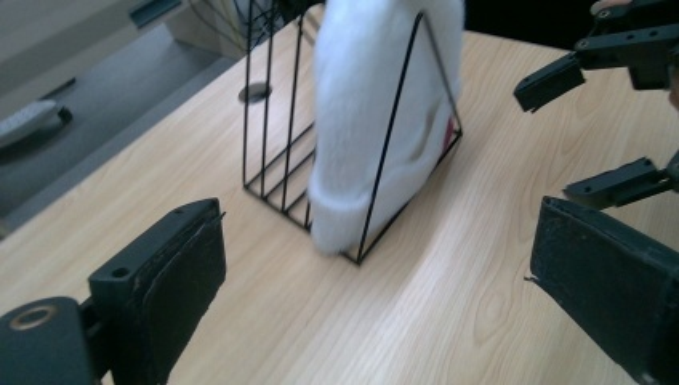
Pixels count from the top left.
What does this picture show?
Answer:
A robot gripper's dark jaws are on either side of the view, facing a black wire rack with a soft white item in it on a wooden surface.
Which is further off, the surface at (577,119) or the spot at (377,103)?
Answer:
the surface at (577,119)
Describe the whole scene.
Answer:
A light wood-grain tabletop fills most of the view, with a black wire rack holding a soft white fabric item near the top. Dark gripper jaws show at the lower left and lower right, and more black mechanical fingers reach in from the right. Beyond the table edge at the upper left there is a grey floor area and some cables.
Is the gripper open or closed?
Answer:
It is open.
